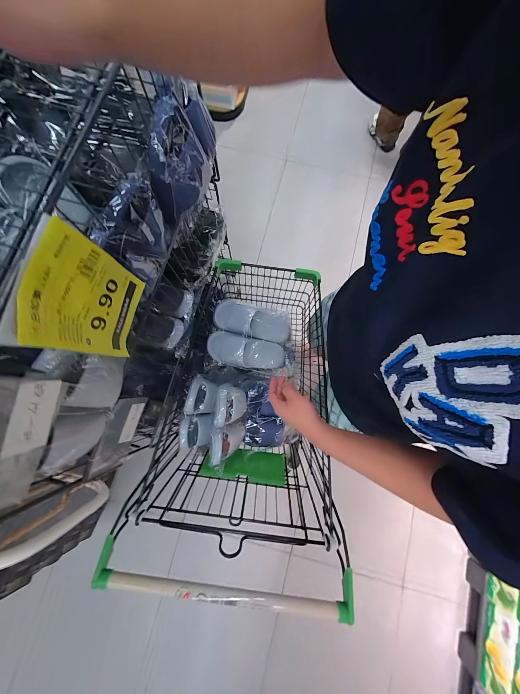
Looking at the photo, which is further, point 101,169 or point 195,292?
point 195,292

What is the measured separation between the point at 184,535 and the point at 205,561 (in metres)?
0.074

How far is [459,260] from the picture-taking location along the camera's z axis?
211mm

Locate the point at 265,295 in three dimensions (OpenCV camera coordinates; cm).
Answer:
(2.1, -20.7, 99.3)

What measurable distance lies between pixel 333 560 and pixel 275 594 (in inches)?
5.98

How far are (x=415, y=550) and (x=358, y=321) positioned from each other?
5.775ft

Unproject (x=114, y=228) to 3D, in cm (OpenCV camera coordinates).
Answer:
(-23.9, -19.6, 40.9)

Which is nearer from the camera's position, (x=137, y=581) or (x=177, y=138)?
(x=177, y=138)

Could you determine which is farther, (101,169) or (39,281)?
(101,169)

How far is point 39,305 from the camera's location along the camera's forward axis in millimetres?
277

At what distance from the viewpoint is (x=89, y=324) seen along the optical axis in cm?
35.6

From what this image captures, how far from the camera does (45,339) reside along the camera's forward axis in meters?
0.280

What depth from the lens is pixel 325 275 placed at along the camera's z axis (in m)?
2.225

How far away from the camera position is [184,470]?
0.764m

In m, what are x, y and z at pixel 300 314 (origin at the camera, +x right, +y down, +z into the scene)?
(0.174, -0.140, 1.046)

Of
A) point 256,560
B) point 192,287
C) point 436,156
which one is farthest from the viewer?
point 192,287

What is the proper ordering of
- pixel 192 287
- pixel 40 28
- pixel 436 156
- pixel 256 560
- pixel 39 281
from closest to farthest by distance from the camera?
pixel 40 28 → pixel 436 156 → pixel 39 281 → pixel 256 560 → pixel 192 287

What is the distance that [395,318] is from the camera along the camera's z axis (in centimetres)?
27.7

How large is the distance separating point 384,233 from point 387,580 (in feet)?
5.783

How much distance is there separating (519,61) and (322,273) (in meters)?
2.173

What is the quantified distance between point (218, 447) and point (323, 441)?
0.403 metres

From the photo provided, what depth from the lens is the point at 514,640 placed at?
1071 millimetres

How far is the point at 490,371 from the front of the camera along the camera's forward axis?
187 mm
